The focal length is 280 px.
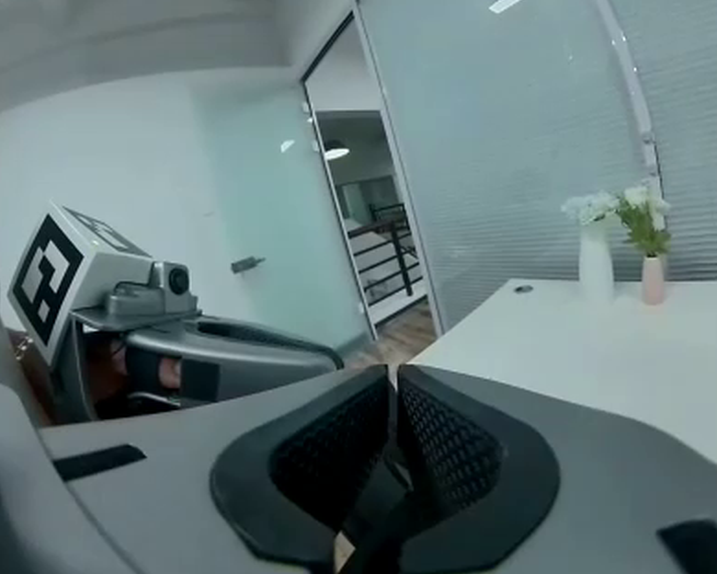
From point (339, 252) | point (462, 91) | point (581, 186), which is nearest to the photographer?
point (581, 186)

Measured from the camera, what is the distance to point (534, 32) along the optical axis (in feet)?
1.752

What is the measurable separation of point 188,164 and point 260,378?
1.858 meters

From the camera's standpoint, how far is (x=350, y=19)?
43.26 inches

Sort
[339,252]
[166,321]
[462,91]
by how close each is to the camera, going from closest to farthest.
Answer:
[166,321] < [462,91] < [339,252]

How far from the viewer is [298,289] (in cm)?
193.2

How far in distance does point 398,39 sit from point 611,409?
148.8cm

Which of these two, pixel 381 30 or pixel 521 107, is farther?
pixel 381 30

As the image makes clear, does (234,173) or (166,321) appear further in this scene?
(234,173)

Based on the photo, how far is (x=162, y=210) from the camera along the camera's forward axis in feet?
4.825

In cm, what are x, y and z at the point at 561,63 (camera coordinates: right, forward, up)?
(61.6, 52.9, 65.6)

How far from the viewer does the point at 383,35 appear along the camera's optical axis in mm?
991

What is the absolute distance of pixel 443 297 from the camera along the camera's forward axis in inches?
55.61

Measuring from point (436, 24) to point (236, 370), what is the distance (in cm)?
130.2

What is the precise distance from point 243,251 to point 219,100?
1013 mm

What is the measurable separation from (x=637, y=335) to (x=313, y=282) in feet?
5.886

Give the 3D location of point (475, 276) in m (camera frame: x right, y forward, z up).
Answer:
(0.526, 1.193, 0.033)

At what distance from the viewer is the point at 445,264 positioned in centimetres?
130.7

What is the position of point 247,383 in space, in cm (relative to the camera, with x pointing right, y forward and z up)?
(-5.0, 12.5, -4.5)

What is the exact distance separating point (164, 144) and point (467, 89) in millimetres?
1730

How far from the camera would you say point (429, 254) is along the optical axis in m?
1.379

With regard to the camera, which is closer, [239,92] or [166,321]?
[166,321]

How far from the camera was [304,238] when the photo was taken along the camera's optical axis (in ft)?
6.233
